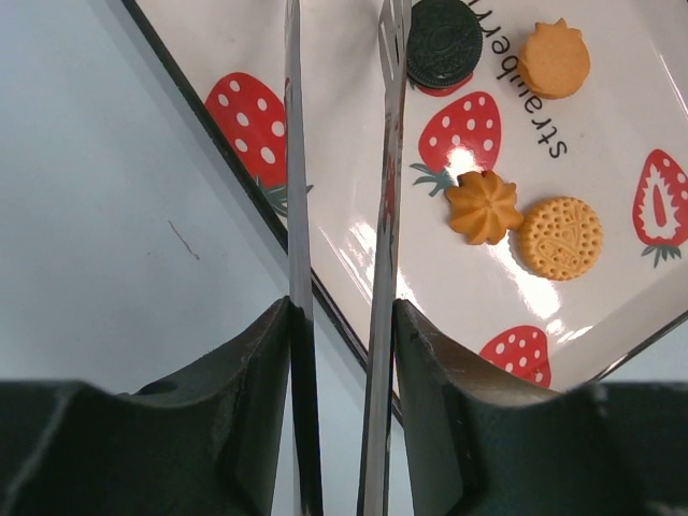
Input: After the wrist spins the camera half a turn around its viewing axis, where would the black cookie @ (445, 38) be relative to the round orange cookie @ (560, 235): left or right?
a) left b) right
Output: b)
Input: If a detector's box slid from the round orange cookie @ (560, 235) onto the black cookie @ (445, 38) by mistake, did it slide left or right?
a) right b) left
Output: b)
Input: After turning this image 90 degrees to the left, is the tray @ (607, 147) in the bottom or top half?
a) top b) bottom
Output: a)
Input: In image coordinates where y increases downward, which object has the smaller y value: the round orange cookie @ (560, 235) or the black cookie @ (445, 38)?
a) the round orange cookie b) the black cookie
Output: b)
